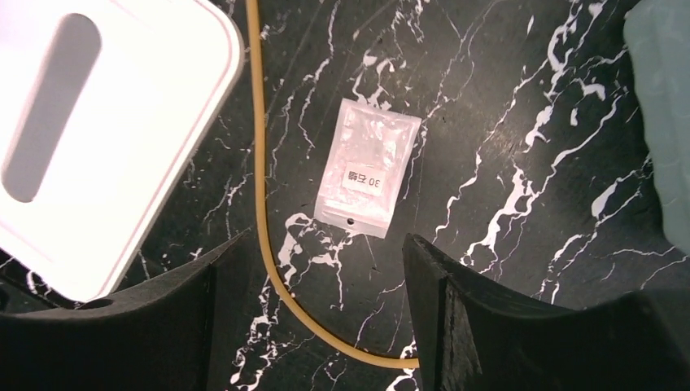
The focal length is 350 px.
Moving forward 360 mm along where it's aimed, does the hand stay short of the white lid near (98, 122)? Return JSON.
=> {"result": false}
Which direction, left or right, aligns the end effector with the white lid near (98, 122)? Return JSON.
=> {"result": "left"}
